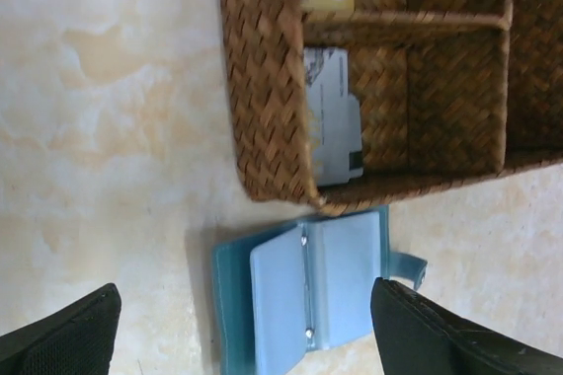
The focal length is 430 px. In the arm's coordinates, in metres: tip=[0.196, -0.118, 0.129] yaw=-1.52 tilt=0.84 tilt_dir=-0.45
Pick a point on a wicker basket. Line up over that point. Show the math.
Wicker basket: pixel (476, 85)
Where the gripper would land: (155, 240)
Error right in the picture ~ 0.196 m
Error up in the picture ~ 0.097 m
Picture right, in the arm's axes = (cos(yaw), sin(yaw)) = (cos(-1.52), sin(-1.52)) = (0.051, -0.999)
Picture up, in the arm's axes = (-sin(yaw), cos(yaw)) = (0.999, 0.051)
Move = error right * picture right + error up * picture up = 0.196 * (0.051, -0.999) + 0.097 * (0.999, 0.051) = (0.107, -0.191) m
Goal = tip + move = (0.196, -0.118) + (0.107, -0.191) = (0.303, -0.309) m
Length of the move = sqrt(0.107**2 + (-0.191)**2) = 0.219 m
Already lined up (within 0.02 m)? 0.219 >= 0.02, so no
